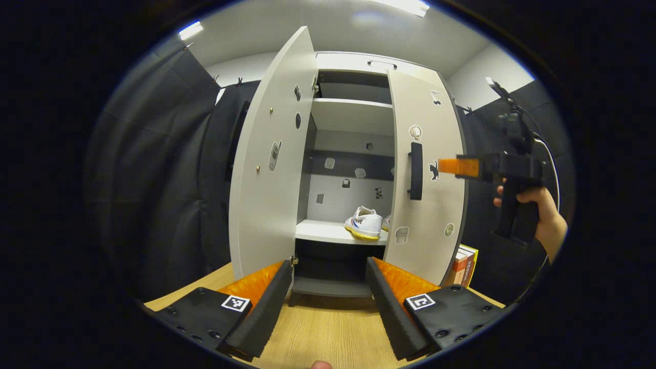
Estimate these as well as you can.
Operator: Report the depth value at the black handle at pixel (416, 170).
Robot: 36.4cm
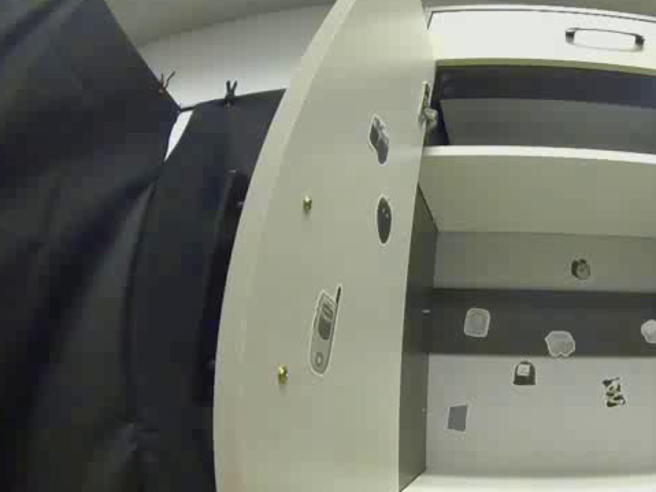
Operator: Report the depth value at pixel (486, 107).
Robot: 66.9cm
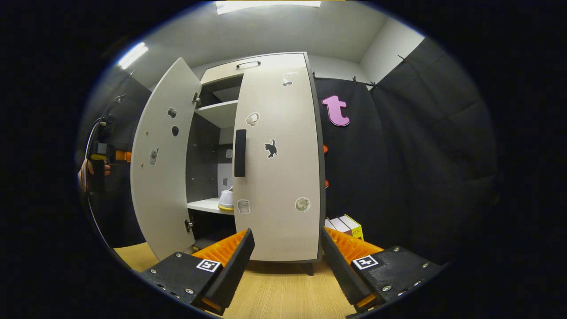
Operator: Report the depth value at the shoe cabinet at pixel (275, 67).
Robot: 44.7cm
